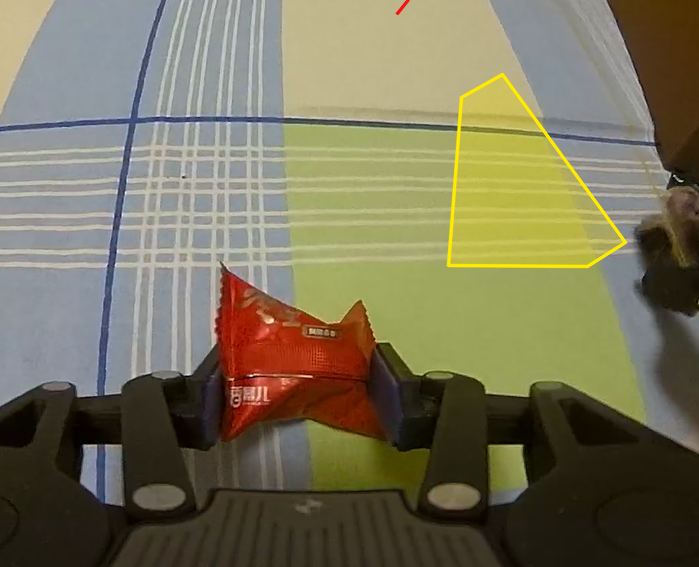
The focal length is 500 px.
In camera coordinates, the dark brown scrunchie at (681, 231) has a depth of 19.8 cm.
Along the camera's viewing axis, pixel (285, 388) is 12.9 cm out.
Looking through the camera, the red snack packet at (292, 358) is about 13.3 cm away.
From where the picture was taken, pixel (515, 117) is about 25.5 cm away.
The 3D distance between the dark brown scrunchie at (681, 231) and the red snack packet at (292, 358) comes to 18.7 cm.
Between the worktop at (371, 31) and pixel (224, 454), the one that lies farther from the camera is the worktop at (371, 31).
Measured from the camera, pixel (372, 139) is 23.0 cm away.
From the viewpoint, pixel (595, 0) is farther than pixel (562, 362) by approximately 14.1 cm.
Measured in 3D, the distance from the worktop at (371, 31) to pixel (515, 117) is 9.6 cm.
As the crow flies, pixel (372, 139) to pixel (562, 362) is 13.2 cm.
